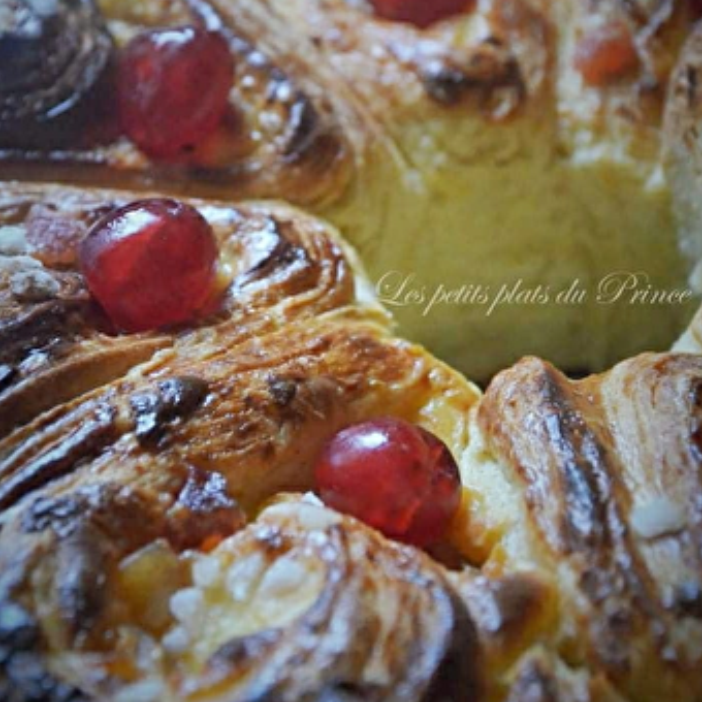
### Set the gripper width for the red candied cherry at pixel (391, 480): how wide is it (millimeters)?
I'd say 19 millimeters.

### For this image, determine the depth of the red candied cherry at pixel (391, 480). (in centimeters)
The depth is 22.6 centimeters.

